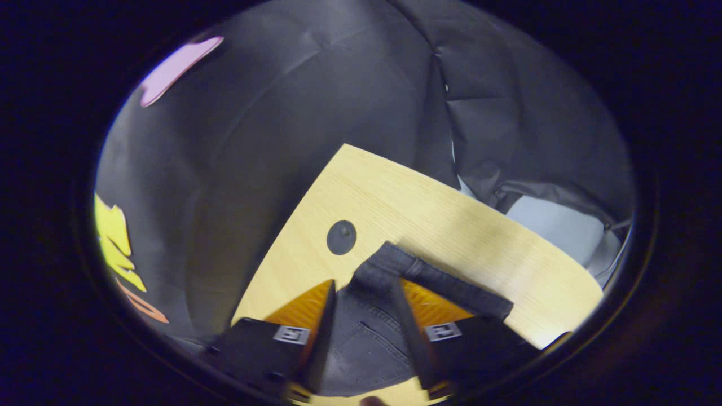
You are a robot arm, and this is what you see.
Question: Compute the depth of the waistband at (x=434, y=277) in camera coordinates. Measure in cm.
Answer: 16.9 cm

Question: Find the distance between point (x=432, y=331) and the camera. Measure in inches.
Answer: 2.4 in

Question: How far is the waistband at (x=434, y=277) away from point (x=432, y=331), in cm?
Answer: 11.9 cm

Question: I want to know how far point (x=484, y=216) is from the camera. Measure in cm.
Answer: 16.8 cm

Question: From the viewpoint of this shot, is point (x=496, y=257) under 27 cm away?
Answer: Yep

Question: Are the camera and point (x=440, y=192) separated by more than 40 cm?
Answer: Nope

